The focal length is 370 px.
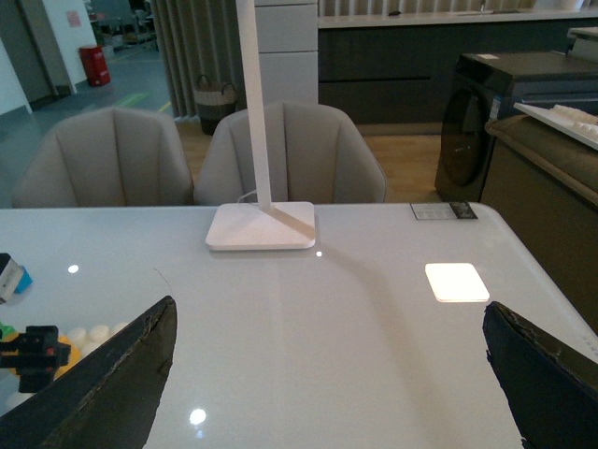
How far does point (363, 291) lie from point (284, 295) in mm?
135

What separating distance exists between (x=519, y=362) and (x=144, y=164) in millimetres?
1098

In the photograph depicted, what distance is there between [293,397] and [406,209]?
21.38 inches

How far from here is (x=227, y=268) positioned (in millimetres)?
701

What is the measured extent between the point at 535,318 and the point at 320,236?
0.408m

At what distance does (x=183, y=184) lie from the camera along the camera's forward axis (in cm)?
99.6

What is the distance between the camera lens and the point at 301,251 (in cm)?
74.7

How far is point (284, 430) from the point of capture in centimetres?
44.0

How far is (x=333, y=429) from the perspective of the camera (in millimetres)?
440

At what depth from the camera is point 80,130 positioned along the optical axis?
1018mm

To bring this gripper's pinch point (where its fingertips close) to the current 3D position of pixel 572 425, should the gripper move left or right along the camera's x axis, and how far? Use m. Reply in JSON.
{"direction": "right", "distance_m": 0.045}

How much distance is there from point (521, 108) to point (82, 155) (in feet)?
5.506

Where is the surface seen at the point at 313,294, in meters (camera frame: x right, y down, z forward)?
(0.024, 0.112, 0.638)

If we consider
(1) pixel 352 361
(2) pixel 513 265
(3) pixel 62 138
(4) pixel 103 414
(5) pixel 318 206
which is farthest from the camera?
(3) pixel 62 138

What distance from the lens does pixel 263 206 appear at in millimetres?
830

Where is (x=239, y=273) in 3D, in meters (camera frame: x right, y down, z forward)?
(-0.110, 0.083, 0.690)

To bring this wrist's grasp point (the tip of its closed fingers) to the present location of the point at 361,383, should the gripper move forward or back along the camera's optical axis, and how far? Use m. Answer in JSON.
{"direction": "forward", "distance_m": 0.391}

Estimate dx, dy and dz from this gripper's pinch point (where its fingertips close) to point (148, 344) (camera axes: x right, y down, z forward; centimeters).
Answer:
(-4.1, 0.3, -1.8)

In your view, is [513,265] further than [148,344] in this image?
Yes

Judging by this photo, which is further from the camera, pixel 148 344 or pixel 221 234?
pixel 221 234

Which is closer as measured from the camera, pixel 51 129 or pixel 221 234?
pixel 221 234

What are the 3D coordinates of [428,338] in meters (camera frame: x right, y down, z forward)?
(0.192, 0.163, 0.552)

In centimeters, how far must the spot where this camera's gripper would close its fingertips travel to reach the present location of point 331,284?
56.5

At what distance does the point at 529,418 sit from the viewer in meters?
0.083

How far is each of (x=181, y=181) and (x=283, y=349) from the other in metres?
0.620

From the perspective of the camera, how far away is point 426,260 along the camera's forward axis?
70.9 centimetres

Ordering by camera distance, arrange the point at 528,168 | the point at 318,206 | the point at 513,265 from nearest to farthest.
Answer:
1. the point at 513,265
2. the point at 318,206
3. the point at 528,168
